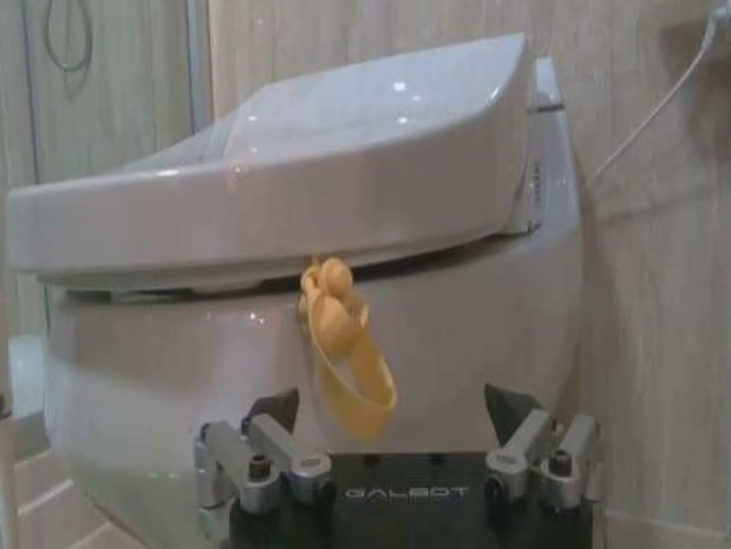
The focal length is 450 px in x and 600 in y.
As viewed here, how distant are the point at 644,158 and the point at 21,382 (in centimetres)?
108.4

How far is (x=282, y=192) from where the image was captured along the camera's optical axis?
9.03 inches

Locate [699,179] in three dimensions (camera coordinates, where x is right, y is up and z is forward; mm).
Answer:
(519, 111, 676)

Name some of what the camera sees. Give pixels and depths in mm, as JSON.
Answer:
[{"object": "yellow tag", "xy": [340, 345], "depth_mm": 228}, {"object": "white toilet bowl", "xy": [195, 400], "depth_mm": 242}]

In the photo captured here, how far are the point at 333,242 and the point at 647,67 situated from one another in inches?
28.64

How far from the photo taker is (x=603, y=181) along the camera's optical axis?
0.755 metres

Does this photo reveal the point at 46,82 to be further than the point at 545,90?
Yes

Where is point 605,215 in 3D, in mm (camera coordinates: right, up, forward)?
(409, 76, 750)

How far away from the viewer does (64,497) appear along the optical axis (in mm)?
761

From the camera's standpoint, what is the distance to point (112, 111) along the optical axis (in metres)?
0.924

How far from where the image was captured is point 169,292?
24.8 cm

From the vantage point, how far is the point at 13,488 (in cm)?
52.8

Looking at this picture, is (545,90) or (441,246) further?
(545,90)

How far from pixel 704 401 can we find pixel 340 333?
0.663 metres

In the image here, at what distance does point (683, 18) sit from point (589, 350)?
42.7 cm

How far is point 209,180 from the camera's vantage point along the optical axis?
22.6 cm

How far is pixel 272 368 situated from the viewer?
9.36 inches

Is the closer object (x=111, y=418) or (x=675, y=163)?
(x=111, y=418)
